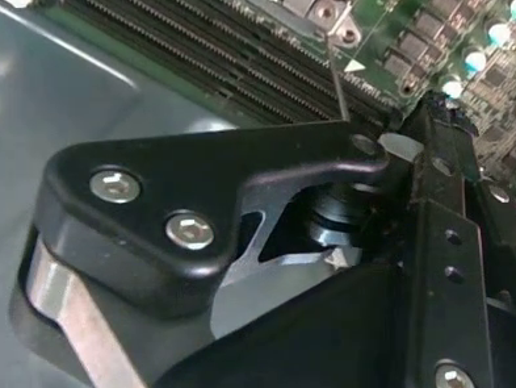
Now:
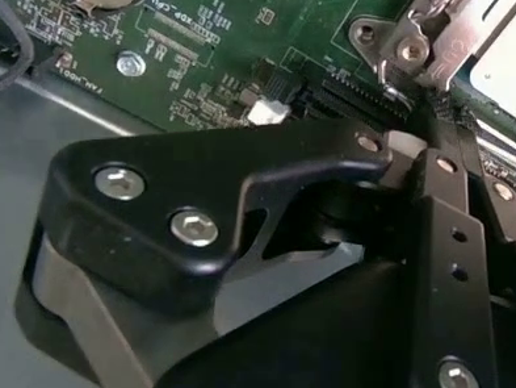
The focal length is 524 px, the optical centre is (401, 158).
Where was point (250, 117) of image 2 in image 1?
out of view
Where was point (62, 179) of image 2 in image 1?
on the gripper
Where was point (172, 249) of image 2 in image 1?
on the gripper
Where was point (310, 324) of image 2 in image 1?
on the gripper
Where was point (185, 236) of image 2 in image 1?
on the gripper
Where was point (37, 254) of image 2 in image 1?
on the gripper
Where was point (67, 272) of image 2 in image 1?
on the gripper
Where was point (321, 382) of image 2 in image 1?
on the gripper
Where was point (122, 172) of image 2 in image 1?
on the gripper
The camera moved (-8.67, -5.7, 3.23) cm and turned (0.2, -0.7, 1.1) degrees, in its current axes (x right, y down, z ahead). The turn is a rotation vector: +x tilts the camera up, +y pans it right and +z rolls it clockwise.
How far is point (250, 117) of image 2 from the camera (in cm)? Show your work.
In image 1: out of view, so can't triangulate
Depth ≈ 13.9 cm
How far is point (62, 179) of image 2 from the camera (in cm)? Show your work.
In image 1: it moves with the camera, so can't triangulate
Depth ≈ 6.7 cm
